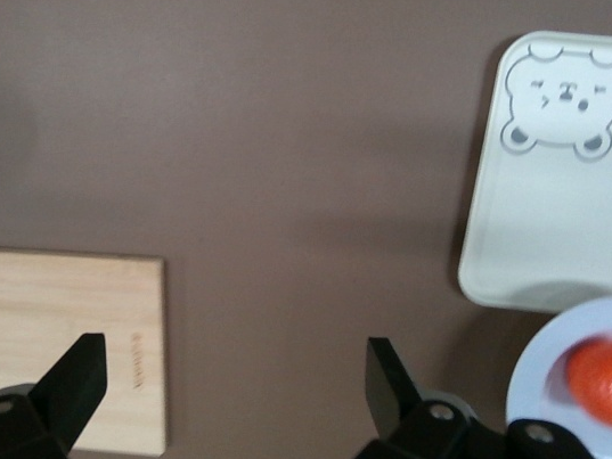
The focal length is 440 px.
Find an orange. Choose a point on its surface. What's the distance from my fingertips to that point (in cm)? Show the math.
Where the fingertips would meet: at (236, 362), depth ≈ 16.4 cm
Orange: at (596, 363), depth ≈ 43.3 cm
Ahead = object depth - fingertip depth = 43.3 - 16.4 = 26.9 cm
Right of the fingertips ≈ 33.9 cm
Down from the fingertips ≈ 10.5 cm
Distance = √(ahead² + right² + down²) = √(26.9² + 33.9² + 10.5²) = 44.5 cm
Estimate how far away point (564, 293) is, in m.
0.46
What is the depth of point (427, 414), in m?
0.10
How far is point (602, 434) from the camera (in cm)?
48.1
